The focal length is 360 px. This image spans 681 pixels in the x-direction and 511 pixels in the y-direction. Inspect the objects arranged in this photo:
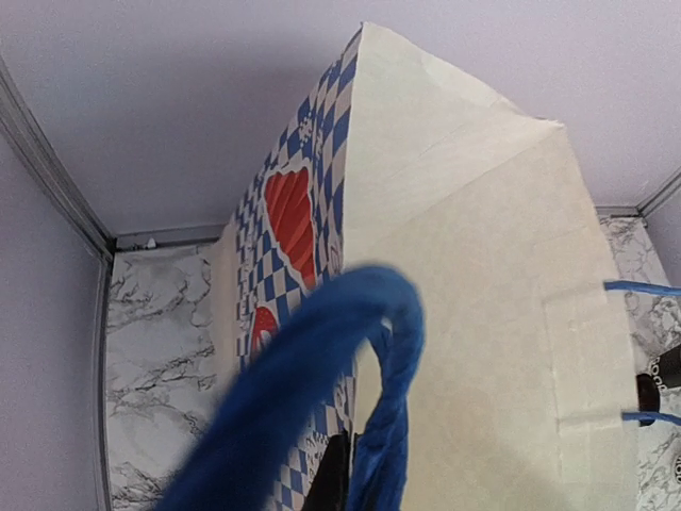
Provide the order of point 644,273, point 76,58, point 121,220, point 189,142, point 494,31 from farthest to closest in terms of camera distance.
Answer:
1. point 644,273
2. point 121,220
3. point 189,142
4. point 494,31
5. point 76,58

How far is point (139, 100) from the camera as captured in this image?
0.318 meters

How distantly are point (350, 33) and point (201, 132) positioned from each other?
20.2 centimetres

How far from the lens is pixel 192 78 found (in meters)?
0.313

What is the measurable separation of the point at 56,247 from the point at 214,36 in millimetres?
356

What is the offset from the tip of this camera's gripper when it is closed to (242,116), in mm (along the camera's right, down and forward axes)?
(-120, -218, 279)

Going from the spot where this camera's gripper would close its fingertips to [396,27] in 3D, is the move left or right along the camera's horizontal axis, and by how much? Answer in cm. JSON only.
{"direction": "right", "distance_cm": 4.8}

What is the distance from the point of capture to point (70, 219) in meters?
0.415

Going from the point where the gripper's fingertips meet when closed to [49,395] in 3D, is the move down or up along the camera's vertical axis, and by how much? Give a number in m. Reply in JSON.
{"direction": "down", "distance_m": 0.111}

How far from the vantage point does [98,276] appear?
482mm

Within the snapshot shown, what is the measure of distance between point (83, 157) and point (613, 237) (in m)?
0.957

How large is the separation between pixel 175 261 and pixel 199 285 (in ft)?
0.193

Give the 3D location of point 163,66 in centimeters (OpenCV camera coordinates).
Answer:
(-18.5, -19.7, 29.2)

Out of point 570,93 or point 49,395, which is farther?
point 570,93

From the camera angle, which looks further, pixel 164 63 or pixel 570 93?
pixel 570 93

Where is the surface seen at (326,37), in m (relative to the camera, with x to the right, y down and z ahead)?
(-0.021, -0.221, 0.305)

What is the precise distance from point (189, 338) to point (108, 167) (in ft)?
0.827

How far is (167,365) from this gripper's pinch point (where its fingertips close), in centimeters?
41.3

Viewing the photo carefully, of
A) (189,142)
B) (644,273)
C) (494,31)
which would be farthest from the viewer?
(644,273)

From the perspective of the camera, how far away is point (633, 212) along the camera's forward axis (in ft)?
2.265

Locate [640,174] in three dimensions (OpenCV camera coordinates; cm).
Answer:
(63.0, -19.1, 58.0)

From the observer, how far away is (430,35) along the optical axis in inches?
12.38

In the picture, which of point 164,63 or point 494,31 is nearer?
point 164,63

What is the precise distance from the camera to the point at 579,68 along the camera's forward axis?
1.162 feet

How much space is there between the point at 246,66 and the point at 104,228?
0.362 meters

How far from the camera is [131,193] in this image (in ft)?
1.431

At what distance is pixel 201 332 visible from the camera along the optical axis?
0.449 m
